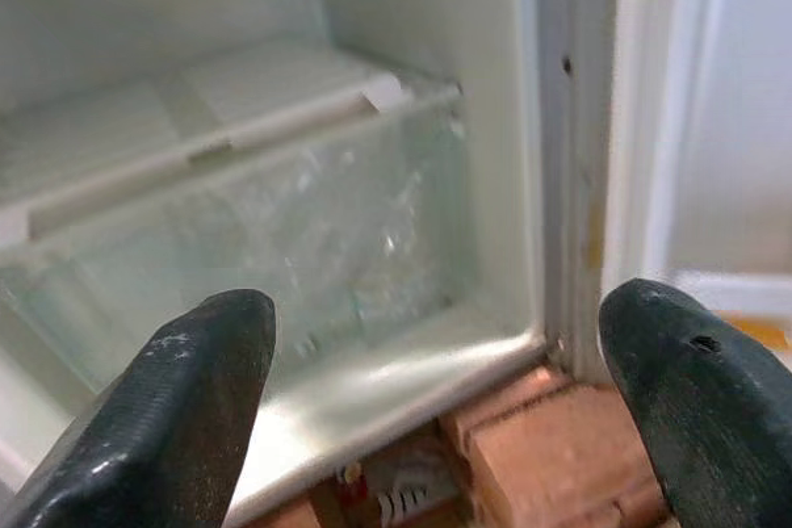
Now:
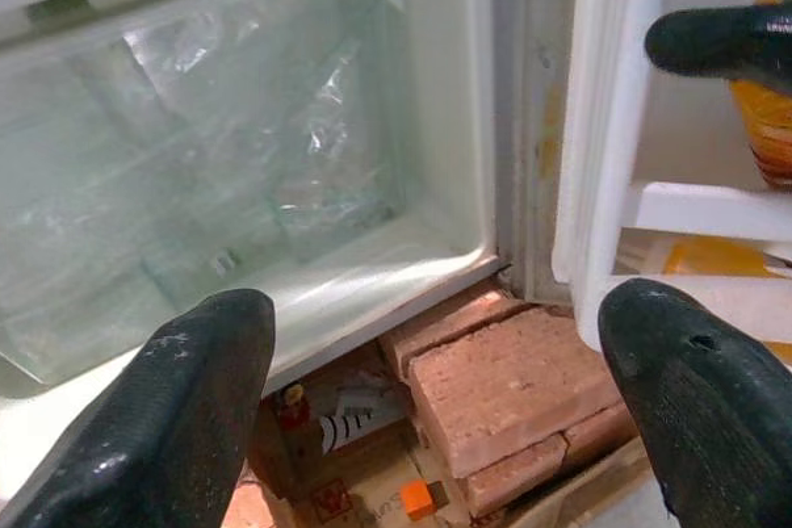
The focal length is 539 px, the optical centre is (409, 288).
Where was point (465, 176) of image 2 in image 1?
[517, 269]
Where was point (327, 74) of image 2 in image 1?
[402, 189]
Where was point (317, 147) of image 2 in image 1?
[390, 246]
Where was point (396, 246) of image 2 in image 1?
[454, 330]
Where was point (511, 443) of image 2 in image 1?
[569, 510]
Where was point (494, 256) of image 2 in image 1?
[543, 337]
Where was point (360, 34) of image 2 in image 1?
[428, 157]
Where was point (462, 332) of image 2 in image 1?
[518, 407]
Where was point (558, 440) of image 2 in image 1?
[613, 510]
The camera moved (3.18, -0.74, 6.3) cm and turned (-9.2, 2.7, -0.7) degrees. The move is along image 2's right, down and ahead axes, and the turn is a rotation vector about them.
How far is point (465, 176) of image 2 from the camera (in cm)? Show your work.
Match in image 1: (517, 269)
Lens distortion: small
With the camera's turn undone = (517, 269) rotated by (9.2, -2.7, 0.7) degrees = (493, 183)
Shift in x = 493 - 465 = 28 px
Pixels from centre = 493 - 409 = 84 px
Depth = (focal length * move right - pixels from centre * move ahead) / shift = (539 * 3.18 - 84 * 6.3) / 28 = (1714.02 - 529.2) / 28 = 1184.82 / 28 = 42.3 cm
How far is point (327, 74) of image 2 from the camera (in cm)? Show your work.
Match in image 1: (402, 189)
Lens distortion: small
With the camera's turn undone = (402, 189) rotated by (9.2, -2.7, 0.7) degrees = (377, 95)
Shift in x = 377 - 327 = 50 px
Pixels from centre = 377 - 409 = -32 px
Depth = (focal length * move right - pixels from centre * move ahead) / shift = (539 * 3.18 - (-32) * 6.3) / 50 = (1714.02 - (-201.6)) / 50 = 1915.62 / 50 = 38.3 cm
